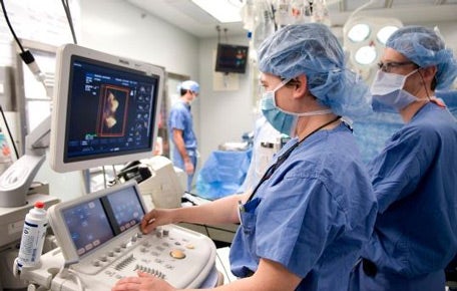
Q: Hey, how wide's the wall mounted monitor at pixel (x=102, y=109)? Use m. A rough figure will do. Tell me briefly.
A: Close to 0.4 metres.
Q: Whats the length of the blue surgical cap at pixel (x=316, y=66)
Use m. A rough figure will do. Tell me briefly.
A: Roughly 0.3 metres at its longest.
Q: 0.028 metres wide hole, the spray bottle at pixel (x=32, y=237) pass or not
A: Nope.
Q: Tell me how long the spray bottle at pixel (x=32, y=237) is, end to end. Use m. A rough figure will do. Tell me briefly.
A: 0.2 metres or so.
